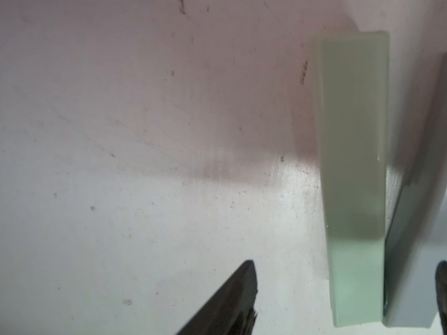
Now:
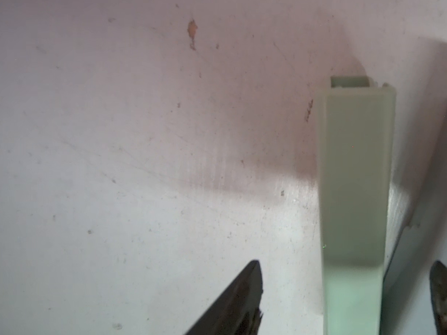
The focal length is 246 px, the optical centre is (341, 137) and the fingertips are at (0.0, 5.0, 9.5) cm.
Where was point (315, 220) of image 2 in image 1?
[316, 185]
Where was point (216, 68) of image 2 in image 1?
[208, 32]
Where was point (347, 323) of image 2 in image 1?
[352, 287]
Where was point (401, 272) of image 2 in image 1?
[402, 232]
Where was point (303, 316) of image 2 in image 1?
[309, 281]
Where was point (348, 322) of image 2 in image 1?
[353, 286]
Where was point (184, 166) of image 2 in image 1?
[182, 136]
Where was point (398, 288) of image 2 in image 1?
[399, 249]
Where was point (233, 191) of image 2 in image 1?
[233, 159]
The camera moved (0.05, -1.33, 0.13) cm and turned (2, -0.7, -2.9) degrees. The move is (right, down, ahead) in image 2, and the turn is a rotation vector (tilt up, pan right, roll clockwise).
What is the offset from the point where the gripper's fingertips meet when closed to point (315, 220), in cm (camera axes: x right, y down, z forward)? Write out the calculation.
Same point in image 1: (316, 185)
Lens distortion: small
Corrected for the turn = (316, 185) rotated by (-2, 0.7, 2.9) degrees = (316, 193)
Parallax in y = 193 - 220 = -27 px
Pixels from centre = 193 - 137 = 56 px
Depth = (focal length × move down - pixels from centre × move ahead) / parallax = (246 × (-1.33) - 56 × 0.13) / (-27) = (-327.18 - 7.28) / (-27) = -334.46 / (-27) = 12.4 cm
Right of the camera ≈ -1.3 cm
Down from the camera ≈ 3.9 cm
From the fingertips = (right, down, depth) - fingertips = (-1.3, 3.9, 12.4) - (0.0, 5.0, 9.5) = (-1.3, -1.1, 2.9) cm
Between the fingers? no
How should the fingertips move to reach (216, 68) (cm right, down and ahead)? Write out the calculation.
Same point in image 1: (208, 32)
Lens distortion: small
Corrected for the turn = (208, 32) rotated by (-2, 0.7, 2.9) degrees = (219, 36)
Parallax in y = 36 - 68 = -32 px
Pixels from centre = 36 - 137 = -101 px
Depth = (focal length × move down - pixels from centre × move ahead) / parallax = (246 × (-1.33) - (-101) × 0.13) / (-32) = (-327.18 - (-13.13)) / (-32) = -314.05 / (-32) = 9.8 cm
Right of the camera ≈ -5.0 cm
Down from the camera ≈ -2.6 cm
From the fingertips = (right, down, depth) - fingertips = (-5.0, -2.6, 9.8) - (0.0, 5.0, 9.5) = (-5.0, -7.6, 0.3) cm
Between the fingers? no
